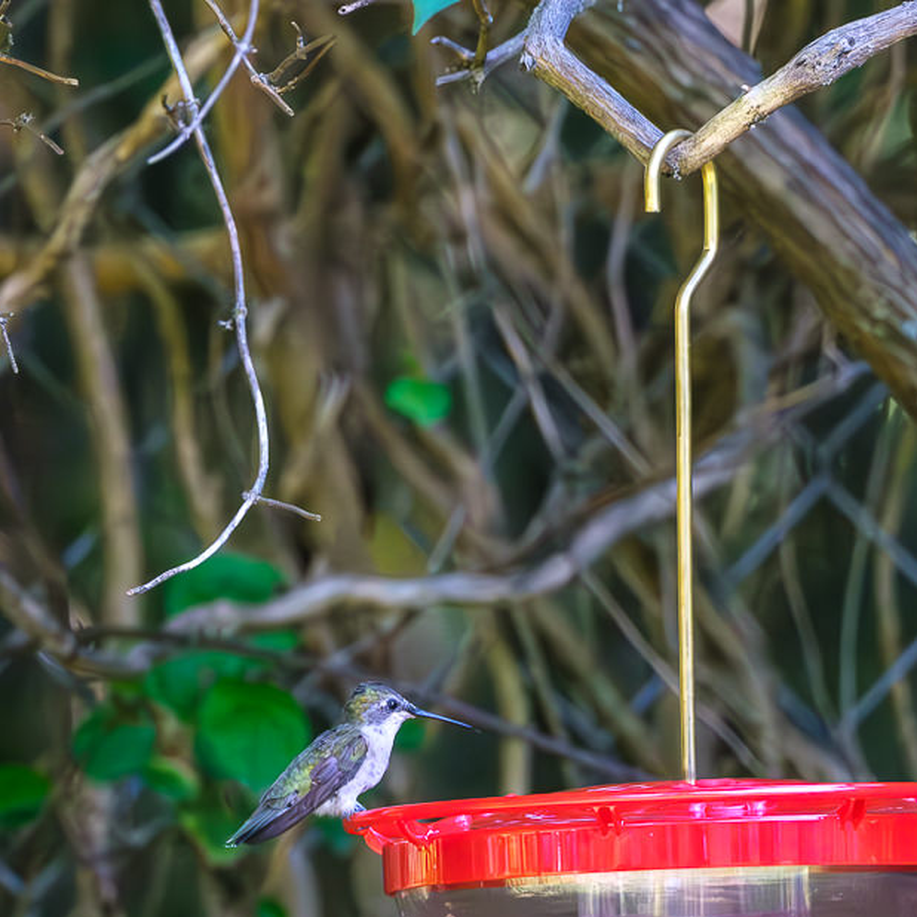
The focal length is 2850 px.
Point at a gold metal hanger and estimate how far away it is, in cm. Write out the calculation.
Pixel: (684, 422)
Edges: (678, 128), (689, 779)
Span in the image = √((689 − 678)² + (779 − 128)²) = 651 px
True span ≈ 21.2 cm
Distance from the camera = focal length × true span / span in the image = 2850 × 21.2 / 651 = 92.8 cm
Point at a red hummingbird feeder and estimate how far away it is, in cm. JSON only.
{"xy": [689, 845], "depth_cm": 83.0}
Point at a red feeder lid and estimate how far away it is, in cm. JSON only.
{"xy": [689, 828], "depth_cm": 83.0}
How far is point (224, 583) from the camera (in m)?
1.347
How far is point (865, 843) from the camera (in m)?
0.838
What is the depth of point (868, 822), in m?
0.840
